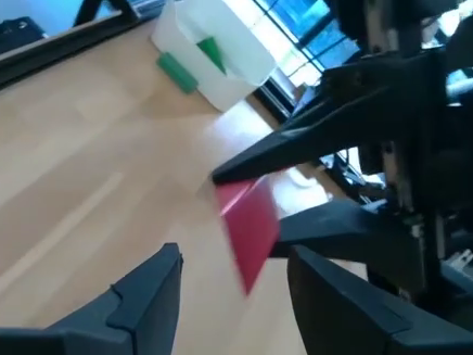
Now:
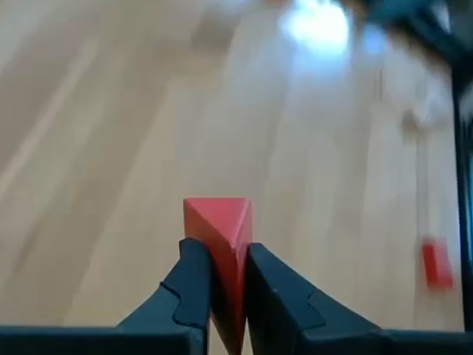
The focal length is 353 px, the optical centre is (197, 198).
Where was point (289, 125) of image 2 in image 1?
[263, 284]
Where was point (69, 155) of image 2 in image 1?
[66, 270]
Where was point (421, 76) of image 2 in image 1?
hidden
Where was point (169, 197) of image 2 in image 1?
hidden
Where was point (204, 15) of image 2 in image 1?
[213, 171]
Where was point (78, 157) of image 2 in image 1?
[73, 274]
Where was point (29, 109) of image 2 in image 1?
[46, 218]
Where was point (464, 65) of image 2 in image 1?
hidden
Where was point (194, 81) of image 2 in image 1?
[192, 226]
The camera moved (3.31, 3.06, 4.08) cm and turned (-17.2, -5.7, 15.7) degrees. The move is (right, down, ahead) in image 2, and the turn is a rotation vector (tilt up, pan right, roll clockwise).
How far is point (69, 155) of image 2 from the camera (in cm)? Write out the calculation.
Same point in image 1: (66, 270)
Lens distortion: small
Corrected for the turn = (66, 270) rotated by (17.2, 5.7, -15.7) degrees = (116, 190)
Parallax in x = 116 - 69 = 47 px
Pixels from centre = 116 - 197 = -81 px
Depth = (focal length · move right - pixels from centre · move ahead) / parallax = (353 · 3.31 - (-81) · 4.08) / 47 = (1168.43 - (-330.48)) / 47 = 1498.91 / 47 = 31.9 cm
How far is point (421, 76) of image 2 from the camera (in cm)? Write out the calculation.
Same point in image 1: hidden, so can't triangulate
Estimated depth ≈ 64.0 cm
